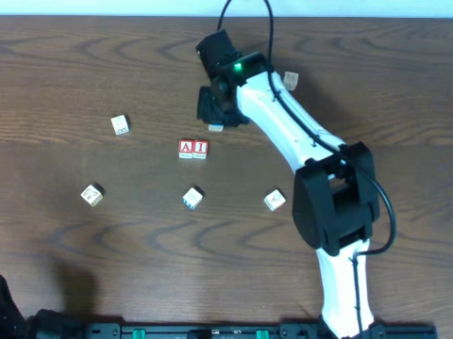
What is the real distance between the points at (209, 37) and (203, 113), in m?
0.157
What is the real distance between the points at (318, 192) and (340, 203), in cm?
5.8
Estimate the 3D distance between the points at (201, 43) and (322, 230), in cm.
37.9
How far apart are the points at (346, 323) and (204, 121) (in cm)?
42.8
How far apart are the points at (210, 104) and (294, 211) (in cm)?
31.5
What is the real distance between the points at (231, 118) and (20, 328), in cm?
50.6
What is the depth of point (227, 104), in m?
0.730
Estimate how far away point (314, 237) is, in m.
0.549
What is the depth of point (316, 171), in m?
0.509
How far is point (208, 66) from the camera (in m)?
0.733
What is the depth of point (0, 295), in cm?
50.5
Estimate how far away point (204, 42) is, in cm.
72.6
